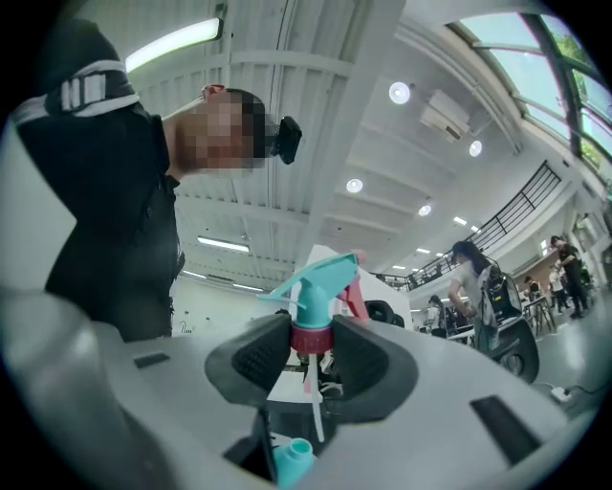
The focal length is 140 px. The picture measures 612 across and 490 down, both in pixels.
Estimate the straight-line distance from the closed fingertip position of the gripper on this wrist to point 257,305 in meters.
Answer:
5.918

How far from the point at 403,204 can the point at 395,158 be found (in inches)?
80.52

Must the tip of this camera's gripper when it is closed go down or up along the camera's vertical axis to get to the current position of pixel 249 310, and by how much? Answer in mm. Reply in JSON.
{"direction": "down", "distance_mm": 2478}

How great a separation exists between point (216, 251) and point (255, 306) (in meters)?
2.690

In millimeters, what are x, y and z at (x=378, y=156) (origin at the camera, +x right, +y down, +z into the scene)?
(2089, -2747, 3930)

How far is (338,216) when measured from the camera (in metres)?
6.003

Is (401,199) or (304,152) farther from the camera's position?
(401,199)

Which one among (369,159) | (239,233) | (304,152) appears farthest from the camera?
(369,159)

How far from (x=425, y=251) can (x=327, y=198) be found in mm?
6411

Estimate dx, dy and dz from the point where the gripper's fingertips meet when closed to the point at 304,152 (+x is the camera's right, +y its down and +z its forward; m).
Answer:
(-0.077, -1.097, 1.394)

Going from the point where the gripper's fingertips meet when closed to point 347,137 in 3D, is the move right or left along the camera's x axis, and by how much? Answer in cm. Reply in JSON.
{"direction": "right", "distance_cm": 33.8}

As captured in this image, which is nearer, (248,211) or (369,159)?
(248,211)

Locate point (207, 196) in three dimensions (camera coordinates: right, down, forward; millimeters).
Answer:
(-1809, -809, 2115)

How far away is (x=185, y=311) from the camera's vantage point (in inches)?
164.31

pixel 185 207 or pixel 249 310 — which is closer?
pixel 185 207

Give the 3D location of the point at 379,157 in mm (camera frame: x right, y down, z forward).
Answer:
(2130, -2731, 3952)

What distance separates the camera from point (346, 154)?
4.198 feet

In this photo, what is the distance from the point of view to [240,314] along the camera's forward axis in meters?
4.747

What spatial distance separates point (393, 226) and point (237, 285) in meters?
7.176

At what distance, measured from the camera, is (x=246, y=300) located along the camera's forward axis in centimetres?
516.2

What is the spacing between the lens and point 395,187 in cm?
472.0

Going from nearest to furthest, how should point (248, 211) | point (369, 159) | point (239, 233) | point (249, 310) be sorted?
point (248, 211)
point (239, 233)
point (369, 159)
point (249, 310)

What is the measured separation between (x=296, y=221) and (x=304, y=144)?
3.672ft

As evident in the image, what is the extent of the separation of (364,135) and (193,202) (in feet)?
14.966

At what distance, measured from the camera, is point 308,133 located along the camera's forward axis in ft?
4.312

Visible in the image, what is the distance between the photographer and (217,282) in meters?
5.101

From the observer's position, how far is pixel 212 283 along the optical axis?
16.656 feet
